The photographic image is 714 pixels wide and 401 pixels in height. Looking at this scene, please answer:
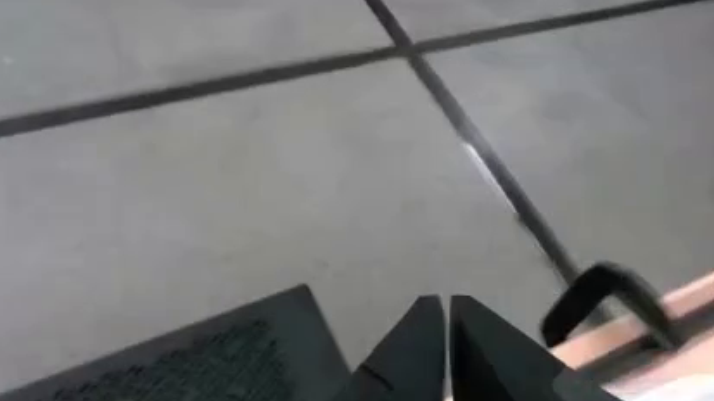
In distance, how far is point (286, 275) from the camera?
1.42 metres

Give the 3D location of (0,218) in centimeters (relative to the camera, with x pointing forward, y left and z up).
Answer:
(147.9, 90.7, -4.8)

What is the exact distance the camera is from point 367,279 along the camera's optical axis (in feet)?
4.67

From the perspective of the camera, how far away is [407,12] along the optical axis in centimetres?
219.7

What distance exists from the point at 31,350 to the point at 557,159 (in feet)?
4.97

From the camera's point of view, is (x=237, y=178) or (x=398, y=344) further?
(x=237, y=178)

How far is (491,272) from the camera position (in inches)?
57.88

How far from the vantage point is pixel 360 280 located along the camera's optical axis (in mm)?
1419

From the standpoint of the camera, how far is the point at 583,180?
1.71 metres

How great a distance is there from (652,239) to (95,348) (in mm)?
1504

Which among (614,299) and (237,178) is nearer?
(614,299)

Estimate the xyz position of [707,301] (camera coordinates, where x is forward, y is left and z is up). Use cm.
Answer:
(49.0, -32.4, -9.3)

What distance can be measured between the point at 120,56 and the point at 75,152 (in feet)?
1.42

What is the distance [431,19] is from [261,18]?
25.19 inches

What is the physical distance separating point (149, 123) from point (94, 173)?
0.751 feet

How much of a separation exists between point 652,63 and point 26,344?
228.0 cm

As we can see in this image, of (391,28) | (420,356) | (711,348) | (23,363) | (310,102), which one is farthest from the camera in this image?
(391,28)

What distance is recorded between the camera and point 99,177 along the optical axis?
1587 mm

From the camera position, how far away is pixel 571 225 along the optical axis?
1587mm

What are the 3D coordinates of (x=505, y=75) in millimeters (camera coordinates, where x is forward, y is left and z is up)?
(2001, -537, 449)

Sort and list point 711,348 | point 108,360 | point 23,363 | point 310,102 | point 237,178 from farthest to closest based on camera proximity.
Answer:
point 310,102 > point 237,178 > point 23,363 > point 108,360 > point 711,348

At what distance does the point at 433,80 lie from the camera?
1.95m
